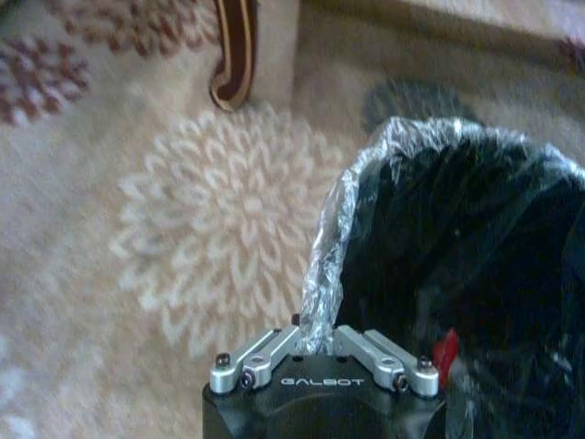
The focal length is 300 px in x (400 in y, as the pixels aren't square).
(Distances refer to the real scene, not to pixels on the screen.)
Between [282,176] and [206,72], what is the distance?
283 mm

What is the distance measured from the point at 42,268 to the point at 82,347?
0.387 feet

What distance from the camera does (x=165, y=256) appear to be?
1.521 ft

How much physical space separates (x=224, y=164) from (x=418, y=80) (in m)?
0.575

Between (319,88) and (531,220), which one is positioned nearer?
(531,220)

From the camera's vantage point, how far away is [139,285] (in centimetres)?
43.6

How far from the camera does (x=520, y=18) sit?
1147 millimetres

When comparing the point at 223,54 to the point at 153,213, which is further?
the point at 223,54

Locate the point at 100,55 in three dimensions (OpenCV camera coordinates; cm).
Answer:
(-42.1, -26.8, 65.7)

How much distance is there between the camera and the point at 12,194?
47.2 centimetres

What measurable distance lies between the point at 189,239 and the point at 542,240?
43.9 centimetres

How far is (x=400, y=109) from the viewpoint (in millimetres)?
741

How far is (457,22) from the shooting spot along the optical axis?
1031mm

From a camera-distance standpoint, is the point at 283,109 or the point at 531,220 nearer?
the point at 531,220

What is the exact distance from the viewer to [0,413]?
1.127 feet

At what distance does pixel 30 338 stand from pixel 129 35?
0.547 metres

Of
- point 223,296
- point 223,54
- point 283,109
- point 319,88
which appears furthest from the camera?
point 319,88

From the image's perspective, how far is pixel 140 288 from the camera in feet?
1.425

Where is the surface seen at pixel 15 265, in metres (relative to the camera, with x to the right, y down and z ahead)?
(-0.389, 0.049, 0.422)

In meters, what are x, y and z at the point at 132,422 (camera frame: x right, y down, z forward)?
(-0.192, 0.183, 0.357)

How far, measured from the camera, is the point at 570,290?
0.201 meters

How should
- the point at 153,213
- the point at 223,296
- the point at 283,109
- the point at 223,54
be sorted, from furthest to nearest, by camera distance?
the point at 283,109
the point at 223,54
the point at 153,213
the point at 223,296

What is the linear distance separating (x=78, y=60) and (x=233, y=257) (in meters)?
0.493
